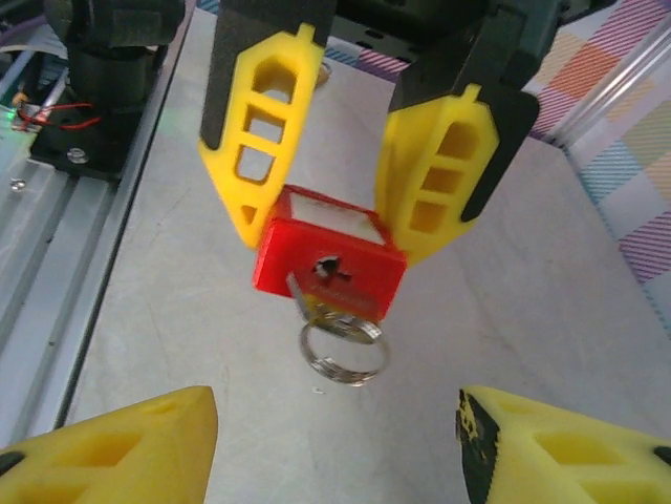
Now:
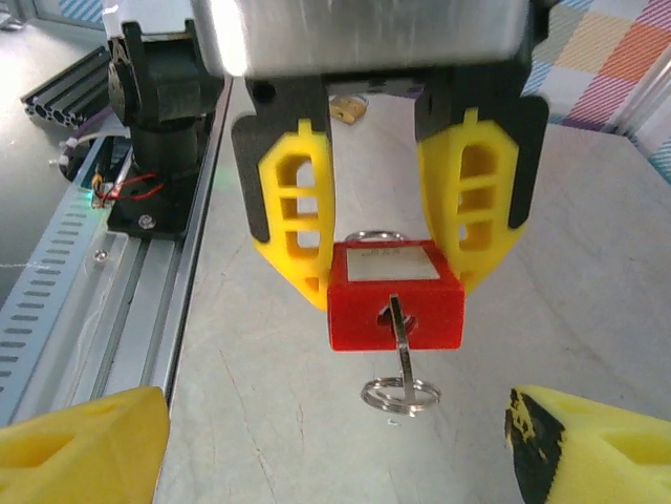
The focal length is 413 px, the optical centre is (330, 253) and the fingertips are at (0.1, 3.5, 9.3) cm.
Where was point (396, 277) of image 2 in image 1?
[341, 230]
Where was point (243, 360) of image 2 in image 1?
[173, 316]
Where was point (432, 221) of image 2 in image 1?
[386, 193]
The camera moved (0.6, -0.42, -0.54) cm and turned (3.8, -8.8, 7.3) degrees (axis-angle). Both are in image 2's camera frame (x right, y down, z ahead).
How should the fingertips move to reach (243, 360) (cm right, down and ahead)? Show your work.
Match in image 1: (173, 316)
Lens distortion: small
With the camera's turn undone = (173, 316) rotated by (-3.8, 8.8, -7.3) degrees = (251, 356)
Shift in x = 251 - 243 = 8 px, too small to triangulate
Estimated depth ≈ 32.2 cm
Right of the camera = (x - centre x) × depth / focal length = (243 - 330) × 32.2 / 413 = -6.8 cm
Down from the camera = (y - centre y) × depth / focal length = (360 - 253) × 32.2 / 413 = 8.3 cm
From the fingertips = (right, down, depth) - fingertips = (-6.8, 8.3, 32.2) - (0.1, 3.5, 9.3) = (-6.9, 4.8, 22.9) cm
Would closing now pinch that exact spot? no
